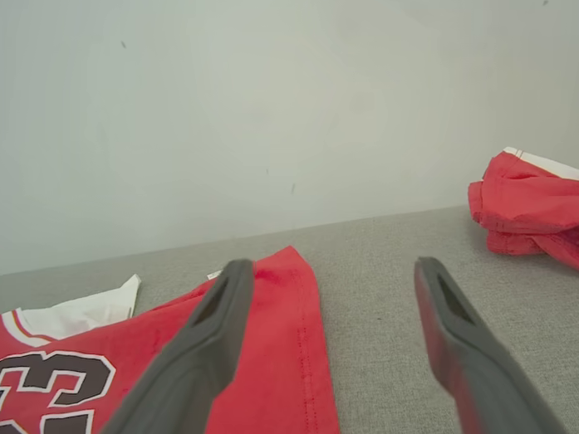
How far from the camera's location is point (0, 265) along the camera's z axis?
752mm

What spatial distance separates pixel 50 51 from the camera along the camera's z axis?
0.59 m

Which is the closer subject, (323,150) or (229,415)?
(229,415)

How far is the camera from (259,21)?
0.53 meters

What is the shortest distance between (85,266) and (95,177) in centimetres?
19.3

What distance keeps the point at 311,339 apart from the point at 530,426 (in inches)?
8.49

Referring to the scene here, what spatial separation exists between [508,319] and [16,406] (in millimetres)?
300

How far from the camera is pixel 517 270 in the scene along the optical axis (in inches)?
11.38

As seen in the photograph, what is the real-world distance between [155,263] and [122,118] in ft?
0.84

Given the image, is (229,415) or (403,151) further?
(403,151)

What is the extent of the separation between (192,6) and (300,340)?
1.497 feet

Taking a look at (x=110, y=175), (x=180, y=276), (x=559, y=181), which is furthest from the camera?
(x=110, y=175)

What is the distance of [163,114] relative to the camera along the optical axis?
0.60 meters

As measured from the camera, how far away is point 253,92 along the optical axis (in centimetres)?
56.4

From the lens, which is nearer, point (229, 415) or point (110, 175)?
point (229, 415)

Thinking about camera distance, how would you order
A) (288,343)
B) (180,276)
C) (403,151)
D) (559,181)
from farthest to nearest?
1. (403,151)
2. (180,276)
3. (559,181)
4. (288,343)

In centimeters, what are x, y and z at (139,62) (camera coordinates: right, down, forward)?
(-19.6, -20.5, 57.5)

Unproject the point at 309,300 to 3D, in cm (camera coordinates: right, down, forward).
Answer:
(1.5, 6.1, 29.8)

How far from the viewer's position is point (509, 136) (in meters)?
0.53

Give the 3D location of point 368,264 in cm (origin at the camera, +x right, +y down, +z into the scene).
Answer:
(6.9, 4.1, 34.8)

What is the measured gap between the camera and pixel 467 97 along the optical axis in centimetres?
51.6

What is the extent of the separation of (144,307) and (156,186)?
0.31 meters

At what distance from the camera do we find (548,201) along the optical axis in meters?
0.28
